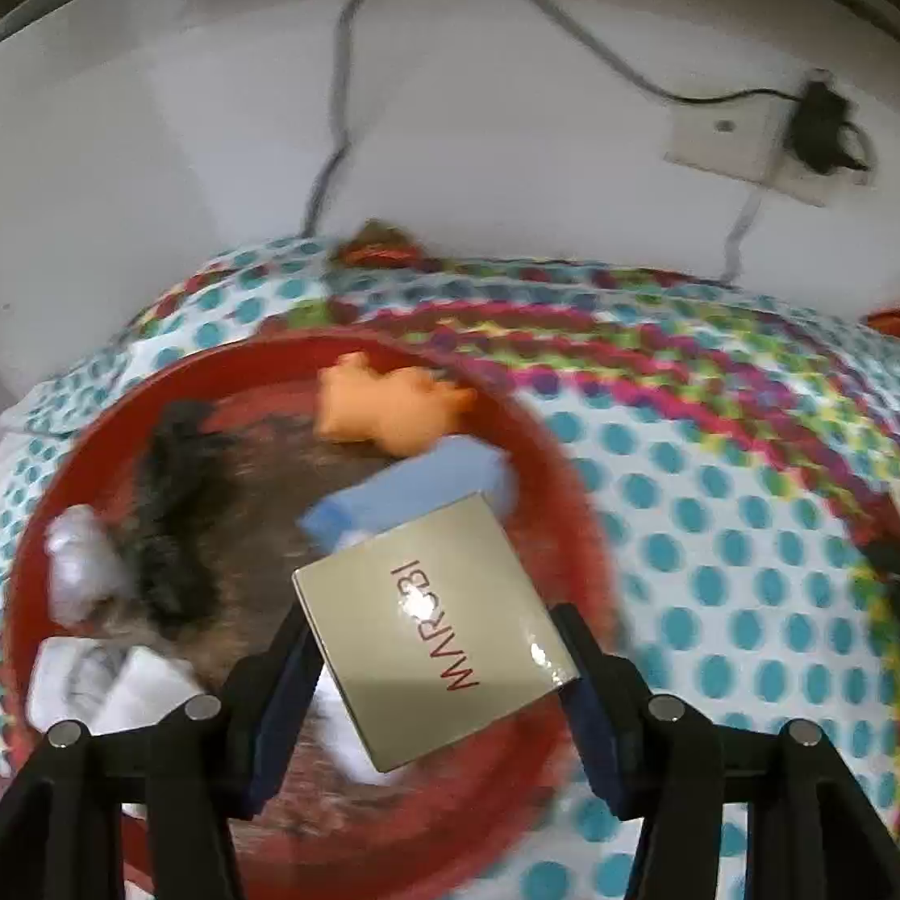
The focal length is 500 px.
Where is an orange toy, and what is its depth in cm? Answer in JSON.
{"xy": [403, 410], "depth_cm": 25.4}
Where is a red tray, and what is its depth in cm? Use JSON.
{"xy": [439, 836], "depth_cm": 17.9}
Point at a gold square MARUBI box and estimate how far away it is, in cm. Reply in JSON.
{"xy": [435, 632], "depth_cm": 8.8}
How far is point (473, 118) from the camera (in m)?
0.298
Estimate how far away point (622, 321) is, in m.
0.357
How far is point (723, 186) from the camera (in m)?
0.310
